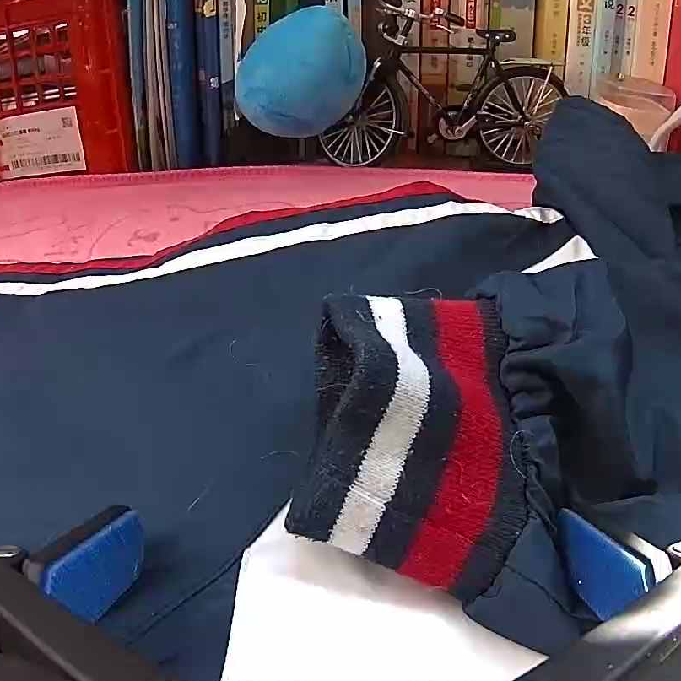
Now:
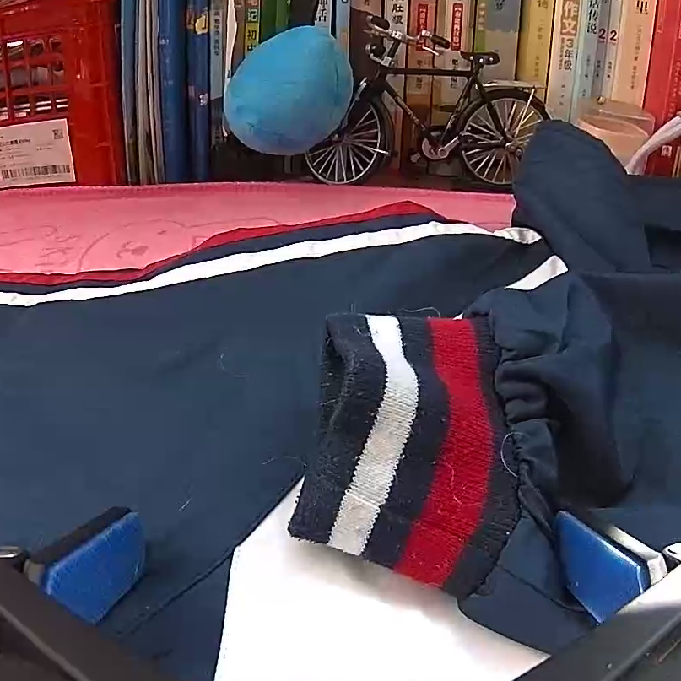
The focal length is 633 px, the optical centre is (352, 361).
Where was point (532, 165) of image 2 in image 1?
[551, 144]
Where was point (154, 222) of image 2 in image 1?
[165, 208]
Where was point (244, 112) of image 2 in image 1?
[255, 95]
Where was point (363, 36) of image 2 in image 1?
[375, 15]
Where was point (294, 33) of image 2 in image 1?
[305, 13]
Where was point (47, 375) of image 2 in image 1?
[53, 367]
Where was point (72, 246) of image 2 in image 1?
[83, 235]
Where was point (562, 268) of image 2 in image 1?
[586, 251]
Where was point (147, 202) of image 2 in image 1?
[158, 189]
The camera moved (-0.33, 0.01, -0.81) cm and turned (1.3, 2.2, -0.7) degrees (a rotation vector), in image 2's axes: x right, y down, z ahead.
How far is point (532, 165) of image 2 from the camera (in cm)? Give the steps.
Same point in image 1: (551, 144)
Lens distortion: too large to triangulate
Estimated depth ≈ 27.9 cm
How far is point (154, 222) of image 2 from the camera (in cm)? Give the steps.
Same point in image 1: (165, 208)
Lens distortion: too large to triangulate
Estimated depth ≈ 32.8 cm
